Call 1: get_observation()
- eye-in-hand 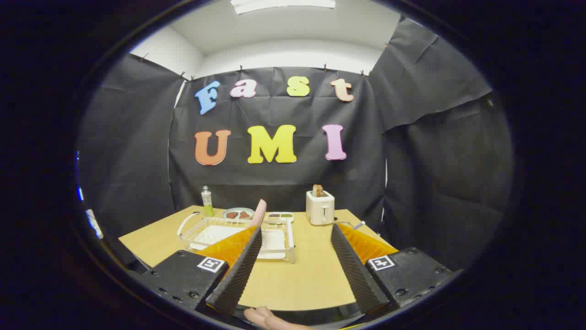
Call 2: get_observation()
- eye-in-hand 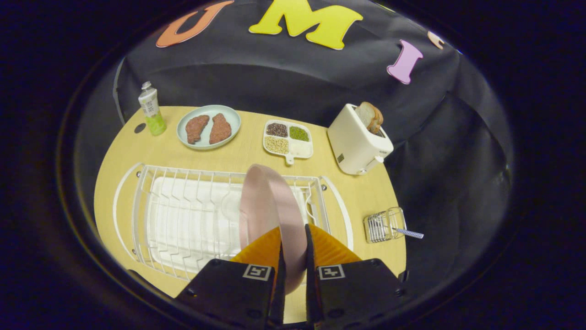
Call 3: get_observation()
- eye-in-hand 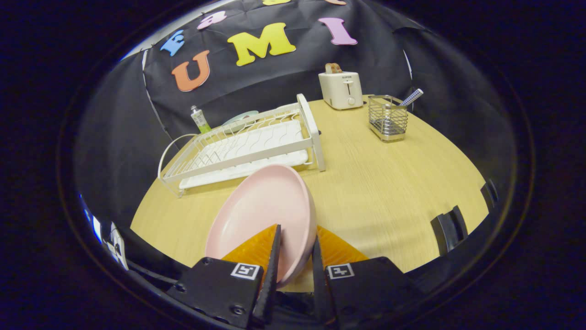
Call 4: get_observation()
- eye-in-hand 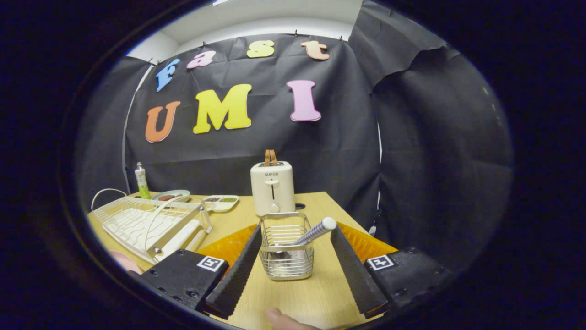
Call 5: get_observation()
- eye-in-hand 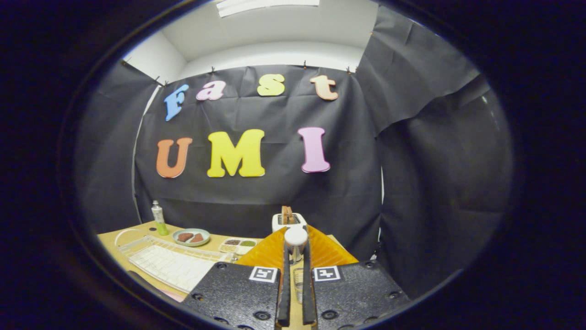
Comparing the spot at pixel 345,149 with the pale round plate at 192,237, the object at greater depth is the spot at pixel 345,149.
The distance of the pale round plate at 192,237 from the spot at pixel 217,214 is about 9.3 inches.
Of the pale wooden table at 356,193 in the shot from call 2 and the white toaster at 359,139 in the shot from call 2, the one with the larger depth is the pale wooden table.
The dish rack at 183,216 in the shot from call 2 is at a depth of 9.2 inches.
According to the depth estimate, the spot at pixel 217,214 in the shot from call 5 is 27.9 inches from the camera.
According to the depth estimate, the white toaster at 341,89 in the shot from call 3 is 16.3 inches from the camera.
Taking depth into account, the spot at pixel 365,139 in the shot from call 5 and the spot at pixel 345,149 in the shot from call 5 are 6.3 inches apart.
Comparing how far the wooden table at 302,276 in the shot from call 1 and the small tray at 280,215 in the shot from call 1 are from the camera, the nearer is the wooden table.
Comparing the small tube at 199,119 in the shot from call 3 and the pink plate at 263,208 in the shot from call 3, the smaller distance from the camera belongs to the pink plate.
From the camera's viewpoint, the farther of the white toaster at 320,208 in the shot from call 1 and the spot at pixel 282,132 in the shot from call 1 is the spot at pixel 282,132 in the shot from call 1.
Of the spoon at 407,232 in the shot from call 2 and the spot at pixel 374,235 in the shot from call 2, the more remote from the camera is the spot at pixel 374,235 in the shot from call 2.
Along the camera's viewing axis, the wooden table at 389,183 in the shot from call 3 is 8.0 inches out.
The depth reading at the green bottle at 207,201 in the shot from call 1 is 28.1 inches.
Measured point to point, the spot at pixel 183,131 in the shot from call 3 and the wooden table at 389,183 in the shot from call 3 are 46.7 inches apart.
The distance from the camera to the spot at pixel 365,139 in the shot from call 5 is 34.2 inches.
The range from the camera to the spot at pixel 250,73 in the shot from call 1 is 39.9 inches.
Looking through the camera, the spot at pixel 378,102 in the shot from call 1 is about 39.6 inches away.
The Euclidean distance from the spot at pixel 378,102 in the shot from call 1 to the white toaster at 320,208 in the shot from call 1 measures 43.4 inches.
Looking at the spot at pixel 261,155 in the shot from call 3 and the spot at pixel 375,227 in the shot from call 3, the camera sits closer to the spot at pixel 375,227 in the shot from call 3.
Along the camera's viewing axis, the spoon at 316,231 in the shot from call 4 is 4.3 inches out.
